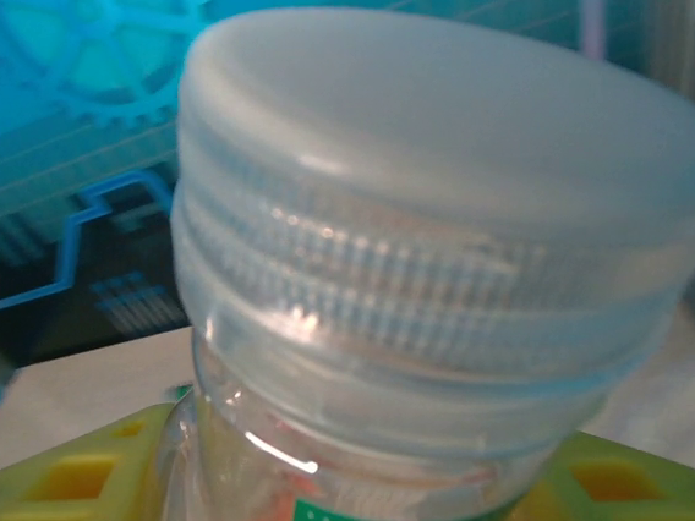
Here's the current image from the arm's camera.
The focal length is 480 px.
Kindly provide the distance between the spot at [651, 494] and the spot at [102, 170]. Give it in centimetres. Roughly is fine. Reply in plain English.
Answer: The segment joining the spot at [651, 494] and the spot at [102, 170] has a length of 73 cm.
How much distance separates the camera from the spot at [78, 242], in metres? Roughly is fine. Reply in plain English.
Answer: From the lens, the spot at [78, 242] is about 0.75 m away.
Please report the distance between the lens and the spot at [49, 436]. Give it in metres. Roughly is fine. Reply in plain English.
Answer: The camera sees the spot at [49, 436] at a depth of 0.76 m.
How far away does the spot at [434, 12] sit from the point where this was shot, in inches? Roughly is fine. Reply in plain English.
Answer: In this image, the depth of the spot at [434, 12] is roughly 21 in.
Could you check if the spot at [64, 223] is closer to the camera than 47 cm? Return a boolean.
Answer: false
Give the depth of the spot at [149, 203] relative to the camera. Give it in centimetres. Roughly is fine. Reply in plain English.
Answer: The z-distance from the camera to the spot at [149, 203] is 70 cm.
